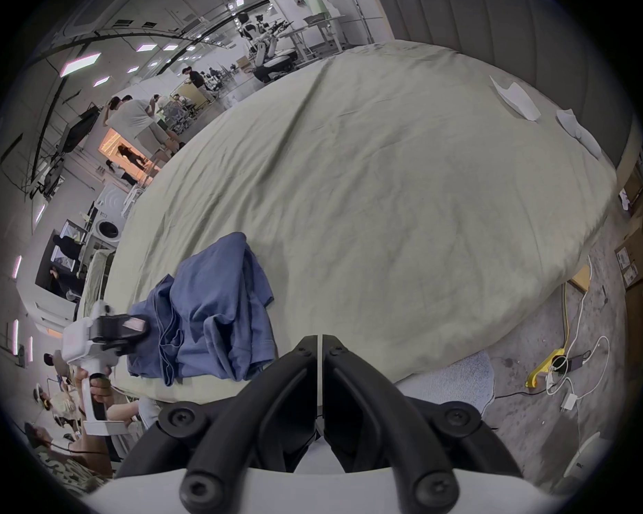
What's the z-distance of pixel (x=351, y=301) from the camera?
[A] 10.5 cm
[B] 28.0 cm
[C] 45.7 cm
[D] 17.1 cm
D
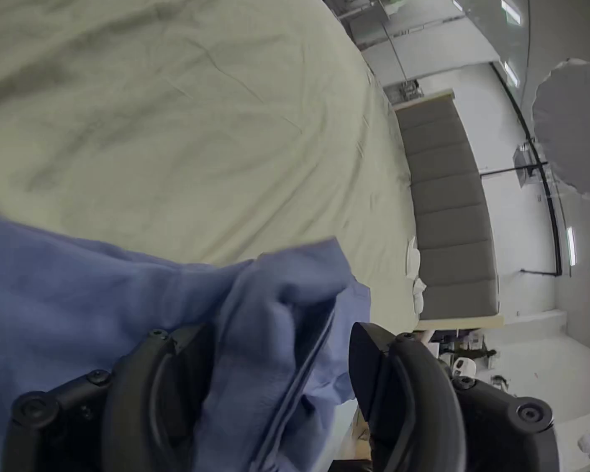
What's the z-distance of pixel (x=243, y=195) from the camera?
[A] 60.0 cm
[B] 34.1 cm
[C] 11.0 cm
[D] 19.3 cm
D
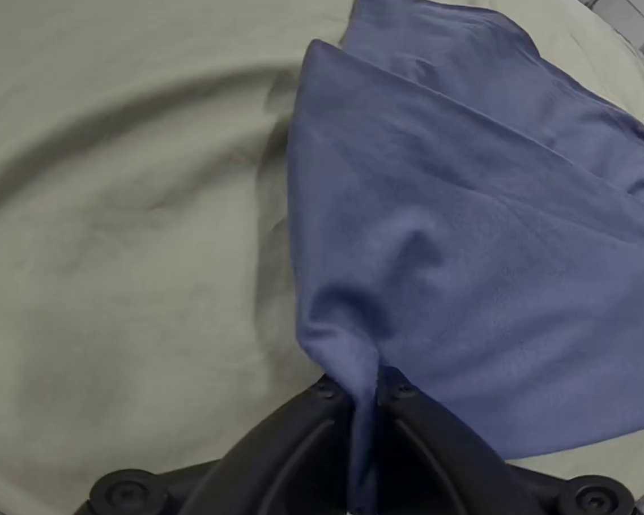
What's the z-distance of pixel (x=419, y=286) from the camera?
[A] 26.2 cm
[B] 12.9 cm
B
